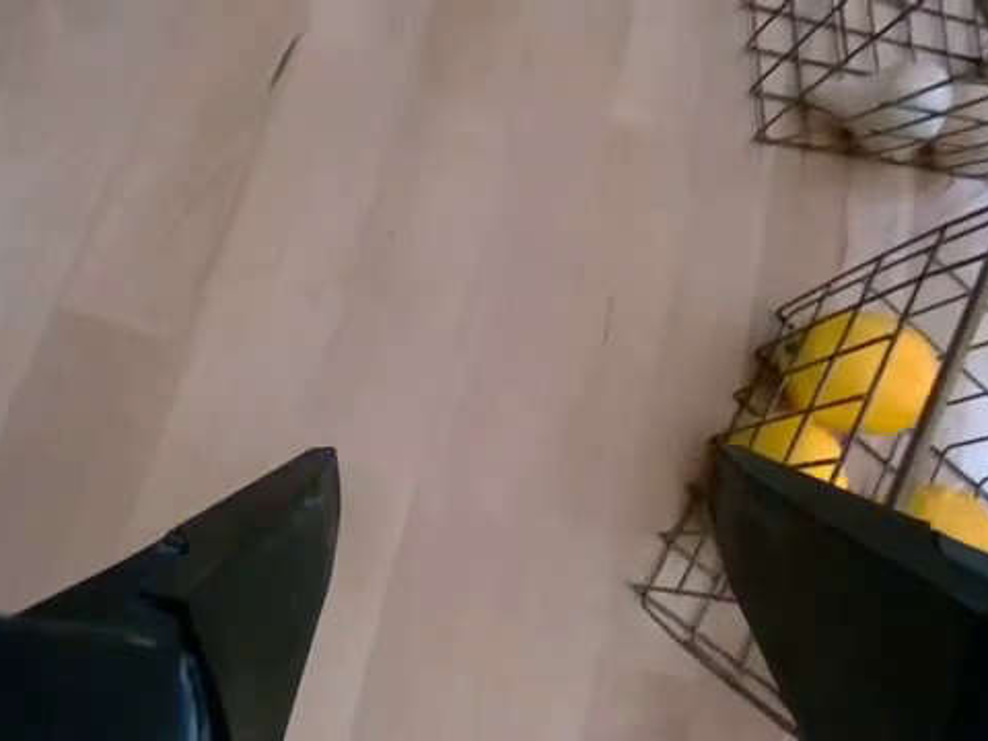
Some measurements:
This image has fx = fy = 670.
Operator: Should the robot move its gripper left or right to get away from the lemon basket near 980,422?
Robot: left
Operator: Which direction in the image should the yellow lemon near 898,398 move to be in line with the gripper? Say right or left.
Robot: left
